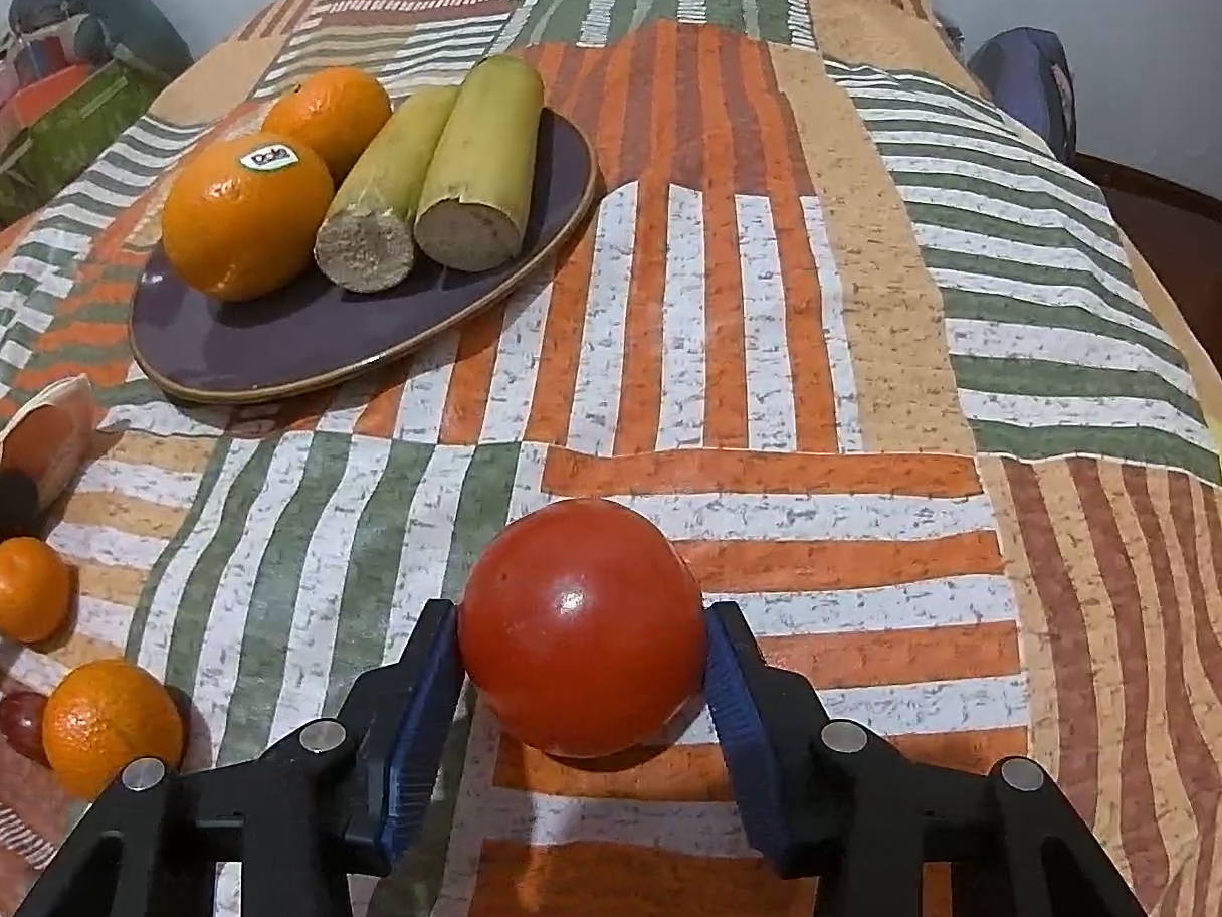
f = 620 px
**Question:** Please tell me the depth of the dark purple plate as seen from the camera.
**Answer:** About 7.7 inches

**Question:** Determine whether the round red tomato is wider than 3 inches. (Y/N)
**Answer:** N

